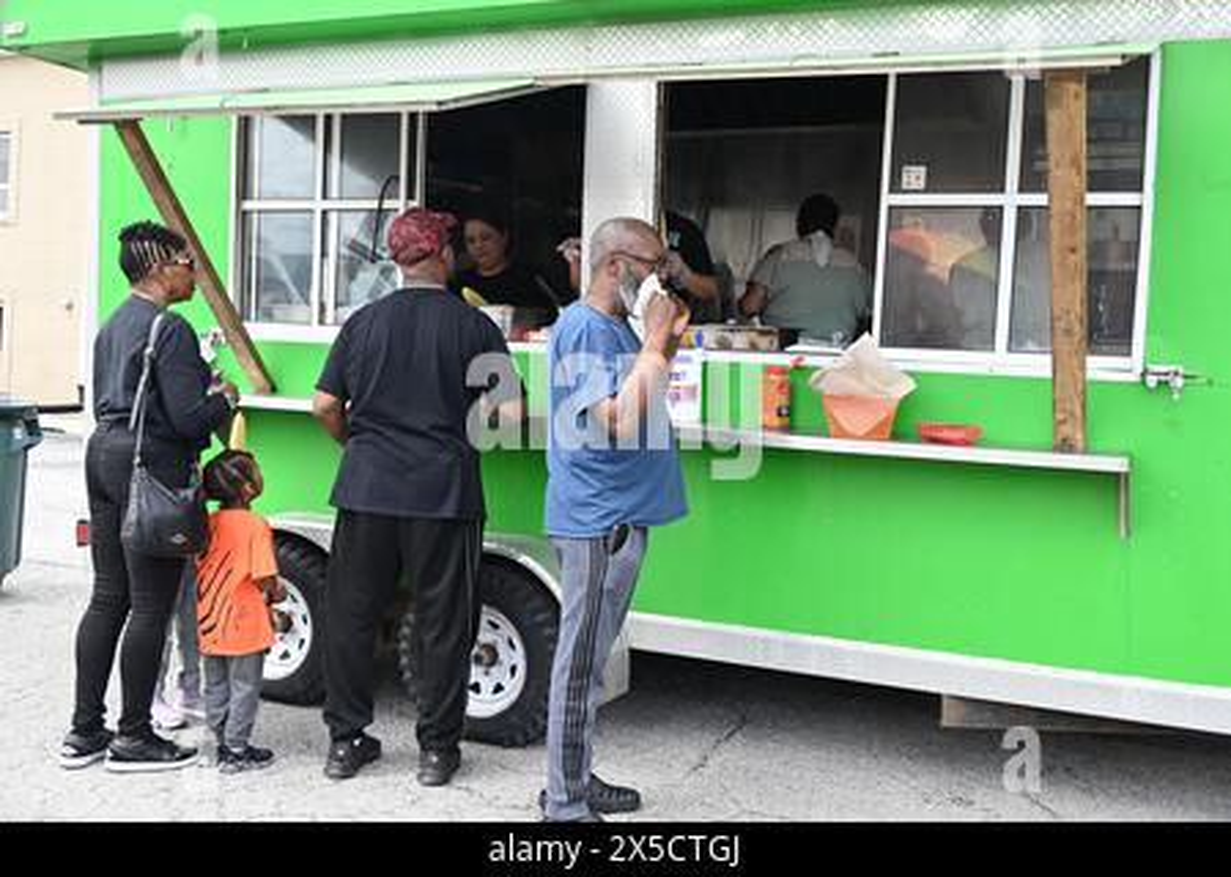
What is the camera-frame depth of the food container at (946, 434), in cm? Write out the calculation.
Edge pixels: (918, 432), (982, 436)
Physical span across the view ~ 20.0 cm
Span in the image = sqrt((982 - 918)**2 + (436 - 432)**2) = 64 px
Focal length ~ 1320 px
Depth = focal length * physical span / span in the image = 1320 * 20.0 / 64 = 412.5 cm
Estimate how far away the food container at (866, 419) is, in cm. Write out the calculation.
Edge pixels: (821, 397), (901, 402)
Physical span across the view ~ 25.7 cm
Span in the image = sqrt((901 - 821)**2 + (402 - 397)**2) = 80 px
Depth = focal length * physical span / span in the image = 1320 * 25.7 / 80 = 424.1 cm
